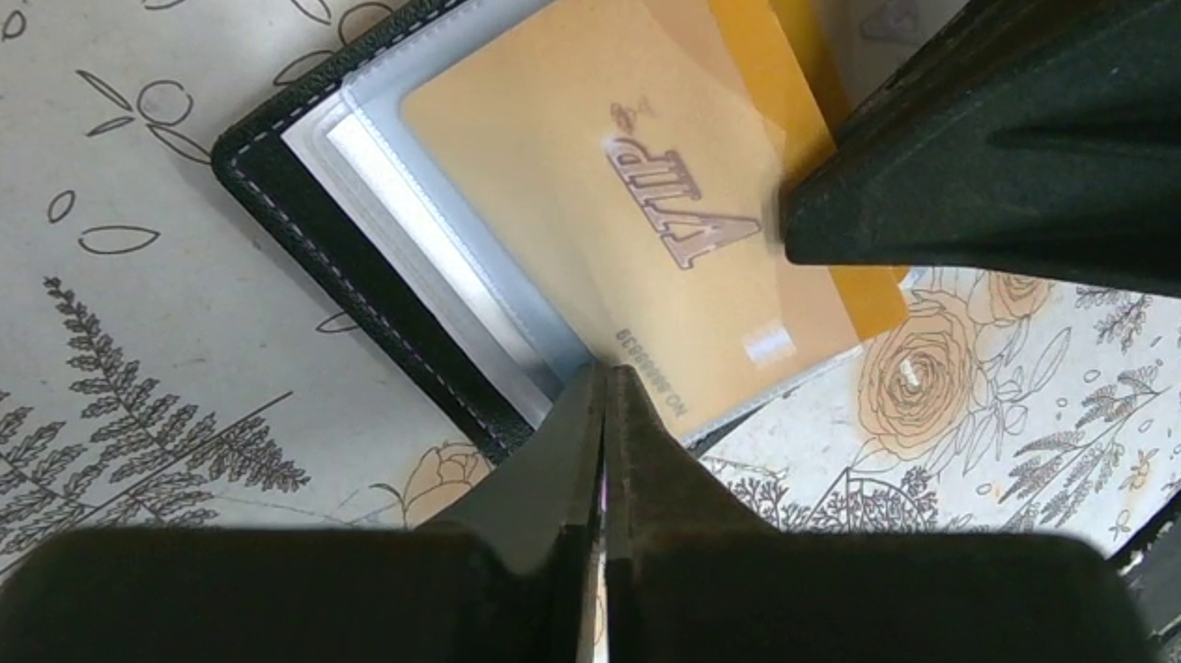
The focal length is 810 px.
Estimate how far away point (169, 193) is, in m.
0.119
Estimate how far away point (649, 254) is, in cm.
13.7
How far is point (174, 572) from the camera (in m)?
0.032
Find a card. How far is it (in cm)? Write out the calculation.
Pixel: (623, 129)
Edge pixels: (532, 281), (817, 106)
Span in the image = √((817 - 532)² + (281 - 106)²) = 334 px
True span ≈ 5.5 cm
Depth = focal length · true span / span in the image = 810 · 5.5 / 334 = 13.3 cm
